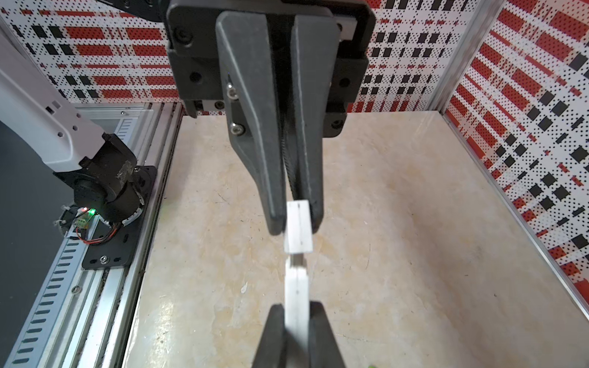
- I'd like the distance from the camera to the long white usb drive at column 296, row 291. Use cm.
- 8.3cm
- At what distance from the camera does the short white usb drive cover at column 298, row 226 appear (cm)?
- 8.3cm
- is the spot at pixel column 552, row 233 closer than 100cm to the camera
(Y/N)
- Y
- dist the spot at pixel column 512, row 299 to the short white usb drive cover at column 298, row 226 (cm)?
- 52.3cm
- Quick one: depth of the spot at pixel column 512, row 299 (cm)?
- 41.9cm
- Measure the spot at pixel column 519, row 257 to the spot at pixel column 85, row 176, straight line. Use cm.
- 72.5cm
- Less than 85cm from the camera: is that where the spot at pixel column 450, row 226 is? (Y/N)
- Y
- Not the pixel distance, the real one: how far is the spot at pixel column 362, row 222 from the long white usb drive at column 296, row 291 (cm)?
- 42.7cm
